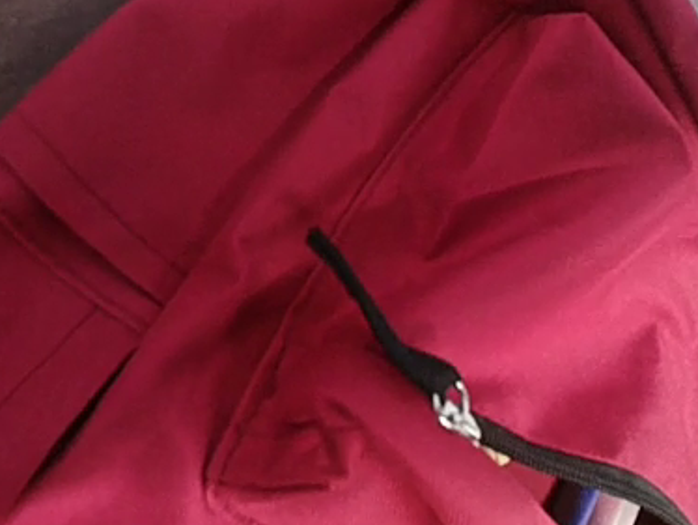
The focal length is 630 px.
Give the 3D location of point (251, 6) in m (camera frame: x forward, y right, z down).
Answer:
(0.149, -0.024, -0.065)

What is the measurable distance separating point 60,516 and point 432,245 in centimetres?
11.5

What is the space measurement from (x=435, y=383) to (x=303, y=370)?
0.102ft

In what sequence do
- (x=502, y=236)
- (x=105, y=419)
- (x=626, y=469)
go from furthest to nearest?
(x=502, y=236)
(x=626, y=469)
(x=105, y=419)

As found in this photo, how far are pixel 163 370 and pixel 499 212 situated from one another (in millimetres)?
101

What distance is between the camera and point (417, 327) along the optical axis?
0.491ft

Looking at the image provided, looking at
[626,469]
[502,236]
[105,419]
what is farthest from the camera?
[502,236]

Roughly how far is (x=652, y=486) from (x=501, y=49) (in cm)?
13.4

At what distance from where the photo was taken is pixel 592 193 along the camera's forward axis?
0.182m

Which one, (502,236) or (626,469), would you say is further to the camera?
(502,236)

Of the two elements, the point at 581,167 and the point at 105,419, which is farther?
the point at 581,167

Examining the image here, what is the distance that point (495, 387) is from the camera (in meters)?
0.155

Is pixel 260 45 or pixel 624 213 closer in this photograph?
pixel 260 45

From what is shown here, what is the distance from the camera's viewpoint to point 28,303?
12.9 cm

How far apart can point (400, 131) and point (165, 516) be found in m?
0.118

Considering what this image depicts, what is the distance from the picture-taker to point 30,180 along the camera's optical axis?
0.422 feet

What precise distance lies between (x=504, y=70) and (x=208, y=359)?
0.387ft

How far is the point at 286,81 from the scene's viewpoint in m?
0.160

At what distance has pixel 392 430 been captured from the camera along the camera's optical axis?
13.3cm

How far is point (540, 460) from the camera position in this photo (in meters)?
0.139

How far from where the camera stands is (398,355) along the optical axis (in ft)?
0.440

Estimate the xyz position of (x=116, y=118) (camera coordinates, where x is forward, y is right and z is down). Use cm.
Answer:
(13.8, -5.4, -3.4)

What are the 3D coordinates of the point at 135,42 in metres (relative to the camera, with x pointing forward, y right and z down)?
(0.138, -0.051, -0.053)
